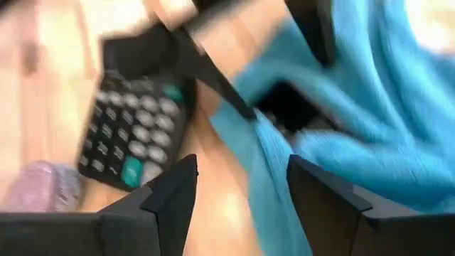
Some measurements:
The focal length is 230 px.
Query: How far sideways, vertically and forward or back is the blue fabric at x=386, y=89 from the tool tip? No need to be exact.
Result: 4 inches right, 1 inch up and 3 inches forward
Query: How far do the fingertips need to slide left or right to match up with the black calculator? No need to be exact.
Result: 3 inches left
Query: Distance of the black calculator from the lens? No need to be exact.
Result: 8 inches
